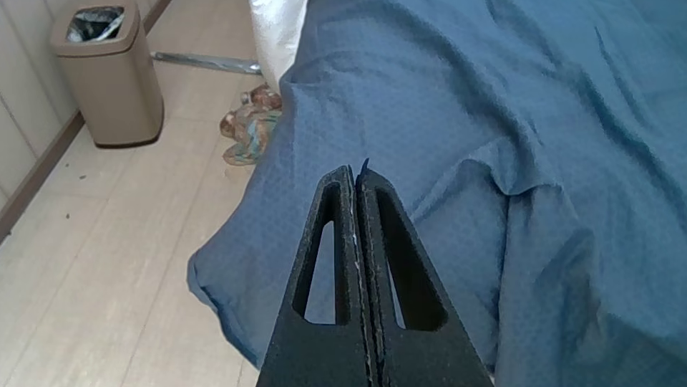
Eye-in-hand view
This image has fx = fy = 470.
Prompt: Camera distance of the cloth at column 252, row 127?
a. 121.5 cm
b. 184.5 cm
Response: a.

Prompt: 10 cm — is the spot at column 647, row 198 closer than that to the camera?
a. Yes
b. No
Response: b.

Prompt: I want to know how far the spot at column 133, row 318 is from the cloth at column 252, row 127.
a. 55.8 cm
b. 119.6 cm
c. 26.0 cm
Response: a.

